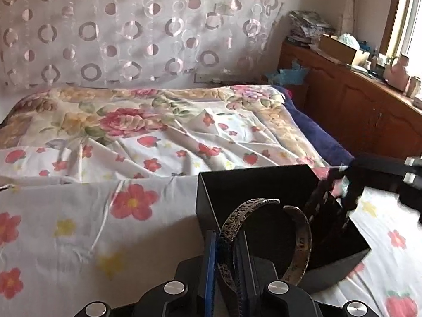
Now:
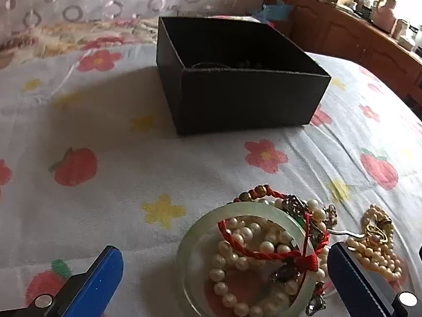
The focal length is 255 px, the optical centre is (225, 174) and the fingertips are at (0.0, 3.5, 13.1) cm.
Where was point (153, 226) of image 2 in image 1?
out of view
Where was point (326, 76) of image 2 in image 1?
[365, 250]
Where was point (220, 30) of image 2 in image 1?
[252, 177]
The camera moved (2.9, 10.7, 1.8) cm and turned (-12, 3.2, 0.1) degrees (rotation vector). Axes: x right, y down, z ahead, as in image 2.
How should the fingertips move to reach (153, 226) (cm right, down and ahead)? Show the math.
In image 1: out of view, so can't triangulate
Depth by eye ≈ 14.2 cm
Right of the camera ≈ -4.2 cm
Down from the camera ≈ 3.0 cm
From the fingertips = (right, down, depth) − fingertips = (-4.2, 3.0, 14.2) − (0.0, 3.5, 13.1) = (-4.2, -0.5, 1.1) cm
If I closed now, would that point be between the fingertips? maybe
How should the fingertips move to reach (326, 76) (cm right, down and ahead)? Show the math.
In image 1: (365, 250)
Lens distortion: too large to triangulate
Depth by eye ≈ 19.0 cm
Right of the camera ≈ 8.4 cm
Down from the camera ≈ -8.2 cm
From the fingertips = (right, down, depth) − fingertips = (8.4, -8.2, 19.0) − (0.0, 3.5, 13.1) = (8.4, -11.7, 5.9) cm
If I closed now, would that point be between the fingertips? no
